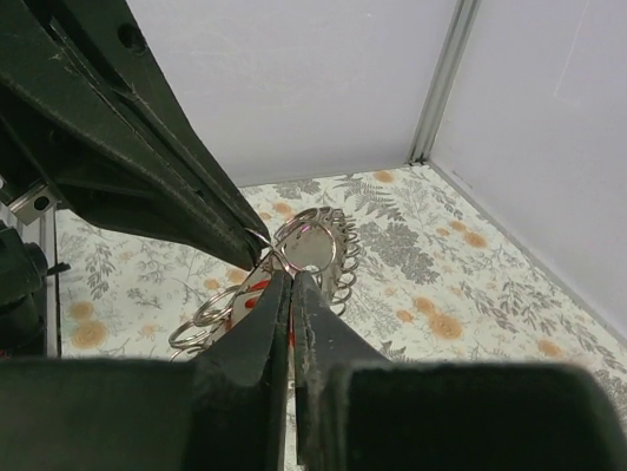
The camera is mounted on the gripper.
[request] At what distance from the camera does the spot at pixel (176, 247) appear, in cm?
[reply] 66.2 cm
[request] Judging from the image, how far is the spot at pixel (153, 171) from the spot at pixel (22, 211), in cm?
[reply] 7.1 cm
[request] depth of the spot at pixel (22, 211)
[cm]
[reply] 17.3 cm
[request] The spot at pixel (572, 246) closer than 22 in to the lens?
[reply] No
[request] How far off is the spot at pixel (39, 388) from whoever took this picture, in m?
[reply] 0.033 m
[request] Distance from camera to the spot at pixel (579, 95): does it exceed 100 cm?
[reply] No
